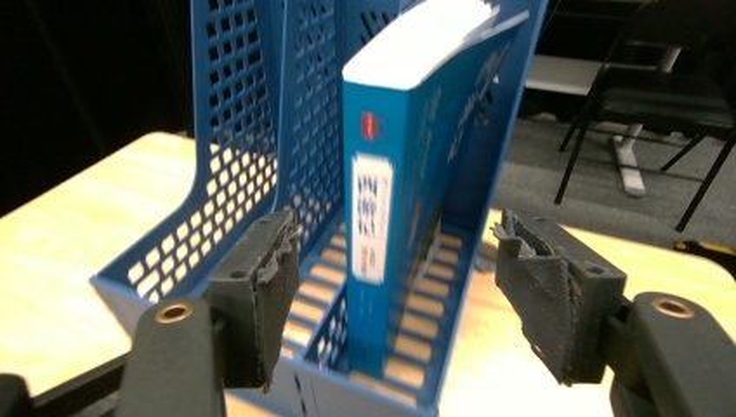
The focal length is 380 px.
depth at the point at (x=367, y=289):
24cm
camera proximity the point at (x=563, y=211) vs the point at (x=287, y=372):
The point at (x=287, y=372)
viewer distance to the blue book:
19cm
